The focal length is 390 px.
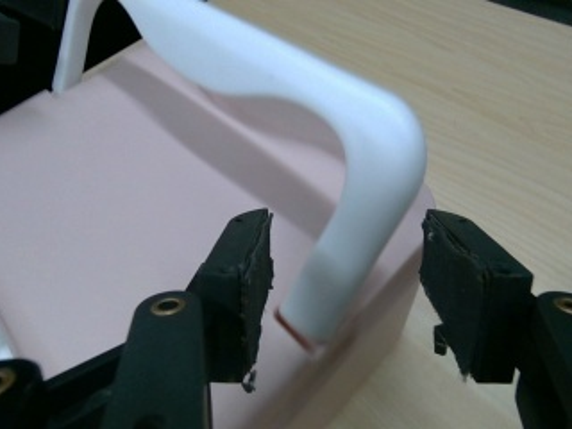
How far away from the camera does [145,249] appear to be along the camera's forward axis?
0.177 metres

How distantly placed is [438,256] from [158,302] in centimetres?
6.1

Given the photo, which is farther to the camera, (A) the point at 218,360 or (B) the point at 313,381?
(B) the point at 313,381

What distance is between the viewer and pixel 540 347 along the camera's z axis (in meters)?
0.061

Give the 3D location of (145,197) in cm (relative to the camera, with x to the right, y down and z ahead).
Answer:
(-6.7, -0.8, 19.2)

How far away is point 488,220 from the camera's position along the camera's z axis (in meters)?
0.300

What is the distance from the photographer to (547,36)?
41.4 cm

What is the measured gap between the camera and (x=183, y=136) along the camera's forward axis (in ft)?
0.686

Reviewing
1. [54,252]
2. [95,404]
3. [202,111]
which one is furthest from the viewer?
[202,111]

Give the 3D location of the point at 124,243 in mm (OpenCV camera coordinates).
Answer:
(-72, 13, 179)

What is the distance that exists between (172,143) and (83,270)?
2.97 inches

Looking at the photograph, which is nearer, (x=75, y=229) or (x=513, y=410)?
(x=75, y=229)

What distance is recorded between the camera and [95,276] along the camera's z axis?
17.2 centimetres

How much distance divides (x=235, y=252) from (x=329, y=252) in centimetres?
3.3

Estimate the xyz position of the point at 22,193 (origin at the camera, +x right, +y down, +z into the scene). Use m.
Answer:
(-0.129, -0.010, 0.199)

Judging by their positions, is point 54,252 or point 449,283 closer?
point 449,283

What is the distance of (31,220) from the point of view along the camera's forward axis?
0.190 m

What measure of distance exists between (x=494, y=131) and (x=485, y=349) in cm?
33.4

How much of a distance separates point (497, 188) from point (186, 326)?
32.0 centimetres

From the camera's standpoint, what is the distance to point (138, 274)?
0.171 metres

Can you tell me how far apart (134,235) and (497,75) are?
38.9 cm

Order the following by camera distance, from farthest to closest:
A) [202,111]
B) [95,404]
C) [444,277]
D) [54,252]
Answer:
[202,111]
[54,252]
[444,277]
[95,404]

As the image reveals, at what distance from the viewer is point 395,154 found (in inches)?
4.03
